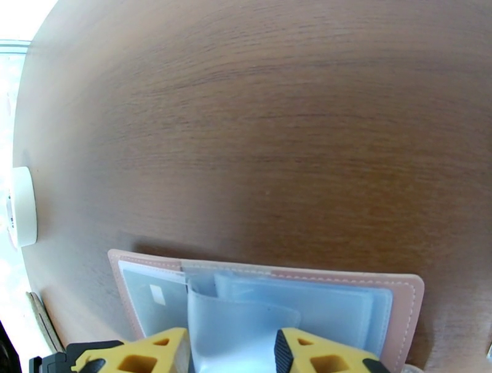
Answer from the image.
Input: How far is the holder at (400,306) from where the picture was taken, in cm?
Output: 7.4
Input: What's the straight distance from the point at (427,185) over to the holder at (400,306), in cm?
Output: 4.4
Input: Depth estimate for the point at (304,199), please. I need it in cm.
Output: 8.9
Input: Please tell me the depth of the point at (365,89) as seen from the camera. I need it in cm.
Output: 7.2
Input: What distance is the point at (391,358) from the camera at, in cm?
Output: 7.6
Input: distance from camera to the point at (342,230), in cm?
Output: 8.3
